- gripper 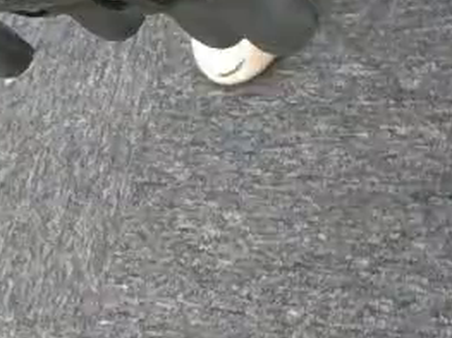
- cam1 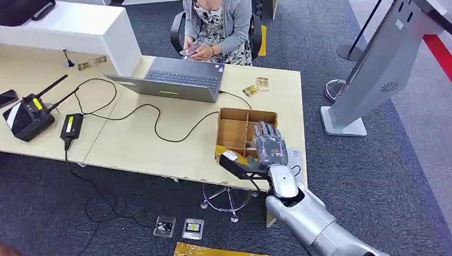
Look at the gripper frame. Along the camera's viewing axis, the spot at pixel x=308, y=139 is 727 millimeters out.
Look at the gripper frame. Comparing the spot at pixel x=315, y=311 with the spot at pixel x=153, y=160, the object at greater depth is the spot at pixel x=153, y=160.
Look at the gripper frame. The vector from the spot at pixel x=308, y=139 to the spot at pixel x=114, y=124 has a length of 236 millimeters.
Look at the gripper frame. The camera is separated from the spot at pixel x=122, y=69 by 867 millimeters.
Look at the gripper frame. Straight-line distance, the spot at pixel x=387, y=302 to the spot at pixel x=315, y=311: 63 millimeters.
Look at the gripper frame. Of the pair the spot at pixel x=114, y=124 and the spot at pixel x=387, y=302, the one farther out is the spot at pixel x=114, y=124.
